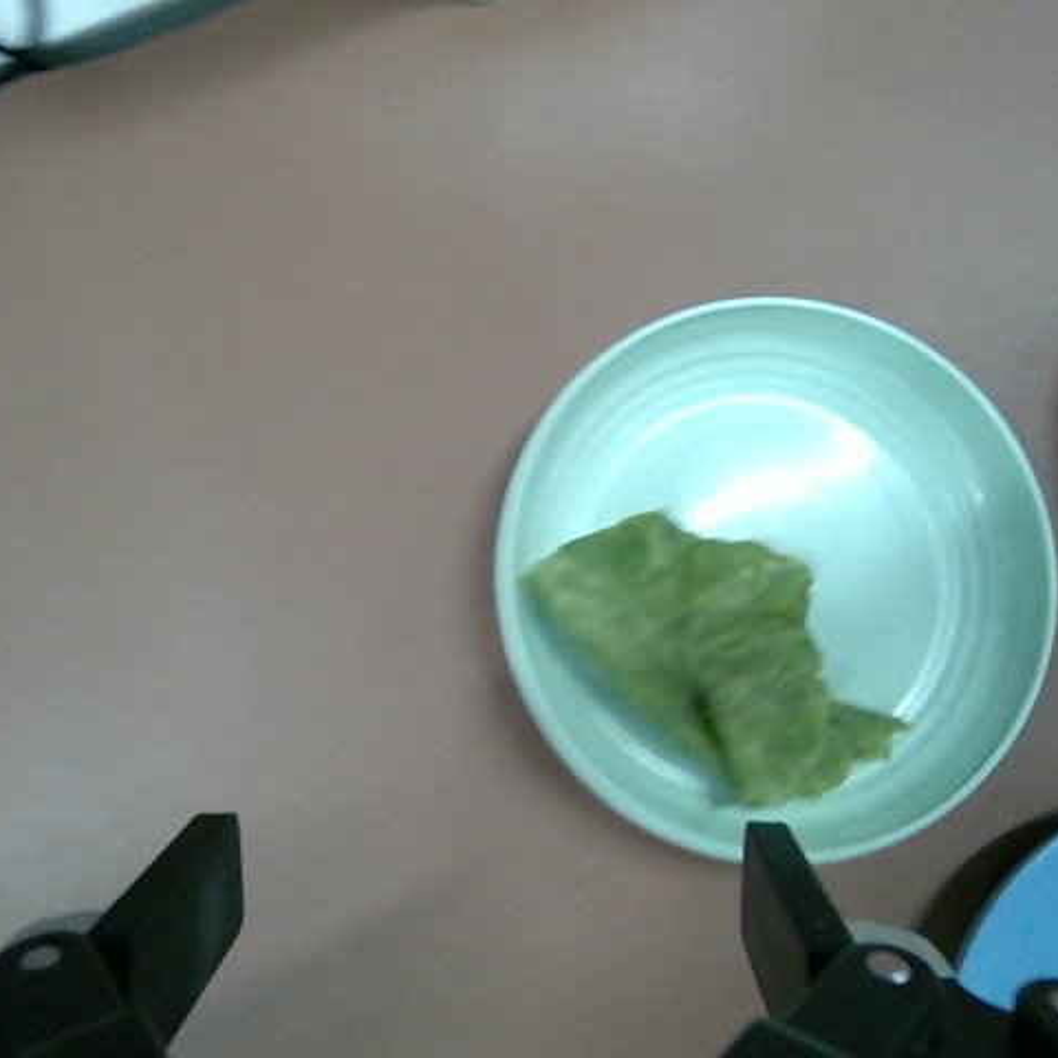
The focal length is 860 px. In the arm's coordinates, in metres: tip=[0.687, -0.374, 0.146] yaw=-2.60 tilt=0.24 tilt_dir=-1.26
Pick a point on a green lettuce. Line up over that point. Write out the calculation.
Green lettuce: pixel (695, 622)
Going straight down, the gripper lands at: (498, 769)
Error right in the picture ≈ 0.068 m
Error up in the picture ≈ 0.050 m
Picture right, in the arm's axes = (cos(yaw), sin(yaw)) = (cos(-2.60), sin(-2.60)) = (-0.857, -0.516)
Picture up, in the arm's axes = (-sin(yaw), cos(yaw)) = (0.516, -0.857)
Move = error right × picture right + error up × picture up = 0.068 × (-0.857, -0.516) + 0.050 × (0.516, -0.857) = (-0.032, -0.078) m
Goal = tip + move = (0.687, -0.374) + (-0.032, -0.078) = (0.655, -0.452) m
Length of the move = √((-0.032)² + (-0.078)²) = 0.084 m
Lined up before moving (within 0.02 m)? 0.084 ≥ 0.02, so no
